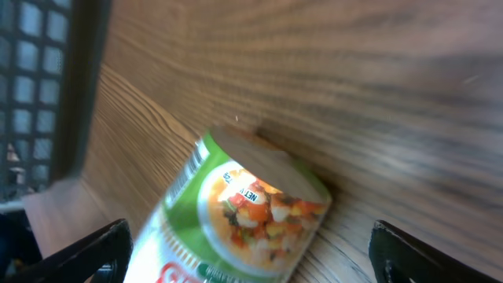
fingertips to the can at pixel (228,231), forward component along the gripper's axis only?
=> 0.8 centimetres
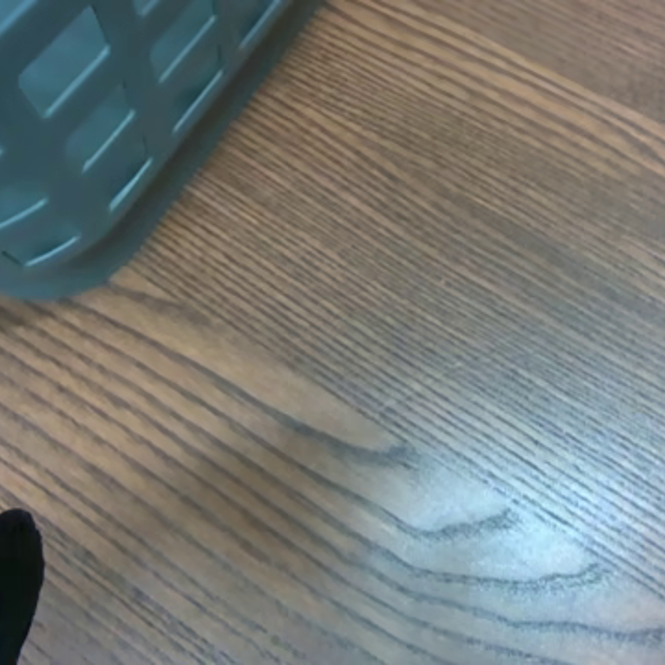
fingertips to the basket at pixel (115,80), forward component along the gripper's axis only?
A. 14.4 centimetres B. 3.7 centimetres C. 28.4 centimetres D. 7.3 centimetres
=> D
